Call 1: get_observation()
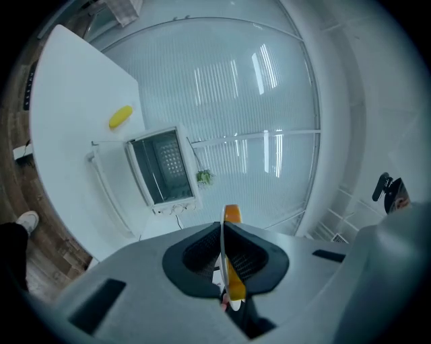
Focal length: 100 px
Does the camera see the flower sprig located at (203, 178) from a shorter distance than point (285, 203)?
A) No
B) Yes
B) Yes
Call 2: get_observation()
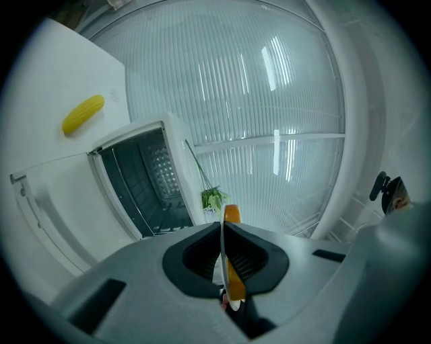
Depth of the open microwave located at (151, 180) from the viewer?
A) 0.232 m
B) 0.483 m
B) 0.483 m
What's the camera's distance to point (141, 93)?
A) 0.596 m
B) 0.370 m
B) 0.370 m
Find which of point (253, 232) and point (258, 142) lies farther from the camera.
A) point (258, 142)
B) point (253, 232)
A) point (258, 142)
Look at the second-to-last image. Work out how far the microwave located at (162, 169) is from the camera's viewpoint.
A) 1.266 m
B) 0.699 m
B) 0.699 m
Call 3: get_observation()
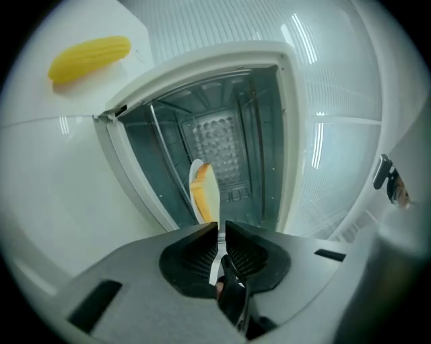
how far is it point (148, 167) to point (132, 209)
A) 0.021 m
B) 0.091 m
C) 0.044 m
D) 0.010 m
B) 0.091 m
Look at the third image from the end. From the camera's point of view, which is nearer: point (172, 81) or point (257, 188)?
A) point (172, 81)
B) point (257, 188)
A) point (172, 81)
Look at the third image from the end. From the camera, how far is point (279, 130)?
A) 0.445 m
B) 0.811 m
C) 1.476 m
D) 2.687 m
B) 0.811 m
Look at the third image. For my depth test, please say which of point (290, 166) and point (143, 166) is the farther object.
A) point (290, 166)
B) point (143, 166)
B) point (143, 166)
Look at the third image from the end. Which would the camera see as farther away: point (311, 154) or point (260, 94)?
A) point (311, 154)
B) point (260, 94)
A) point (311, 154)
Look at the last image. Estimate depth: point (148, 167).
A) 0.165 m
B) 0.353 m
A) 0.165 m
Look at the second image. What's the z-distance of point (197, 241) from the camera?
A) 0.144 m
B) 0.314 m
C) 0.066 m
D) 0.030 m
C) 0.066 m
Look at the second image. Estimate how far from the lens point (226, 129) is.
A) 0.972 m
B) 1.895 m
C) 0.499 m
C) 0.499 m
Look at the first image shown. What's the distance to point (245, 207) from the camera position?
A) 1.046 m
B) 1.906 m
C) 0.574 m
A) 1.046 m
